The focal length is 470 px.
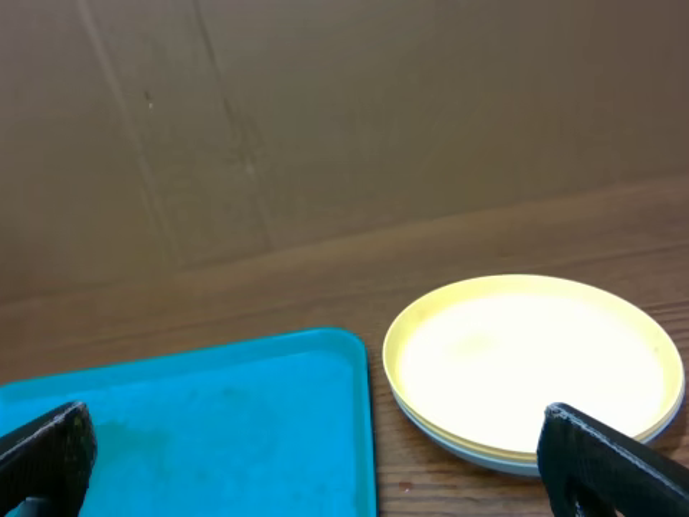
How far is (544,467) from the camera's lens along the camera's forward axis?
0.096 m

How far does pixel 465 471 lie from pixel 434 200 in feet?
1.258

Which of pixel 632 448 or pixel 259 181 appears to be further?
pixel 259 181

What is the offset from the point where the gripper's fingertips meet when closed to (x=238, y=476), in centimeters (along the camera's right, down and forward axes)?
(-6.5, 11.3, 21.6)

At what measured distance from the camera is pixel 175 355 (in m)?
0.434

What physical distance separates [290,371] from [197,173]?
33.0 centimetres

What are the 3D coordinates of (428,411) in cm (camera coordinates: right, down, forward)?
(5.6, 10.3, 31.7)

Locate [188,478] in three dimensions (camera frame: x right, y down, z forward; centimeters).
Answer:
(-10.9, 15.3, 31.7)

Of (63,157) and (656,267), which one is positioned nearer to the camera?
(656,267)

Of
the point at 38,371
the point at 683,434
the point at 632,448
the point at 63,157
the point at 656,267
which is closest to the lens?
the point at 632,448

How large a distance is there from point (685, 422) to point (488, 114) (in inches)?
15.04

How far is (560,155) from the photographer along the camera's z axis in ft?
1.879

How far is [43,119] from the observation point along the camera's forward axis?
1.915 feet

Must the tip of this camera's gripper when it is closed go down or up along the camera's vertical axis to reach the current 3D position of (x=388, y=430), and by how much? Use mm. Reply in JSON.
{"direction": "down", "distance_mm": 84}

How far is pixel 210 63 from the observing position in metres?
0.544

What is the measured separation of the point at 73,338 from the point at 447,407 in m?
0.463

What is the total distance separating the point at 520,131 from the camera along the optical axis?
562mm

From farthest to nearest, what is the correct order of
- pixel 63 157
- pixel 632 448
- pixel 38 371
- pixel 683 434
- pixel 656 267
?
1. pixel 63 157
2. pixel 38 371
3. pixel 656 267
4. pixel 683 434
5. pixel 632 448

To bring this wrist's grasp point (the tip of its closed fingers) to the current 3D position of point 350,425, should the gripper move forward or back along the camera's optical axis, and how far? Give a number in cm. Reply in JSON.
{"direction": "forward", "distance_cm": 23.6}

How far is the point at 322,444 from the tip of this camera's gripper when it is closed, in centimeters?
24.6

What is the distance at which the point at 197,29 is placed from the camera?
0.528 m

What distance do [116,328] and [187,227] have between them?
16.9 centimetres

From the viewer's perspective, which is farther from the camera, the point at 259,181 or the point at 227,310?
the point at 259,181

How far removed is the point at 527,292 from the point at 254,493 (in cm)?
26.0

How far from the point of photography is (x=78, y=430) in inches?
3.40

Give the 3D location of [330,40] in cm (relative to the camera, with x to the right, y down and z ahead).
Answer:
(-1.6, -24.8, 52.8)

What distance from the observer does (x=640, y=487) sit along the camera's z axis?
0.070 meters
